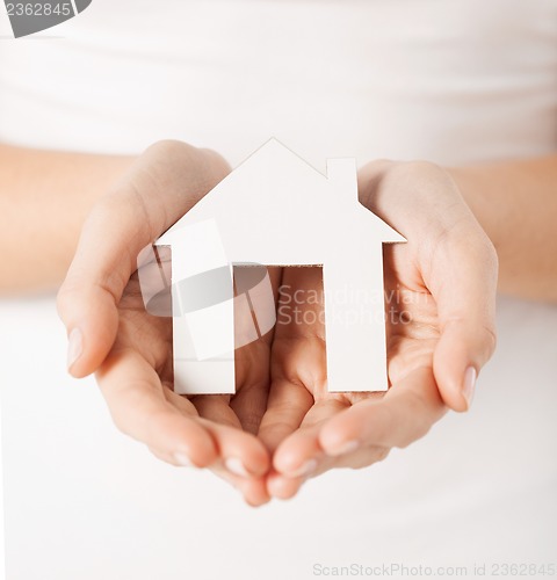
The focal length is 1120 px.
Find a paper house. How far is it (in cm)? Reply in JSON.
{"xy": [279, 237], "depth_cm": 46.9}
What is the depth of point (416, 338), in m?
0.466
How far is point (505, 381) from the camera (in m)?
0.576
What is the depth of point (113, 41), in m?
0.565
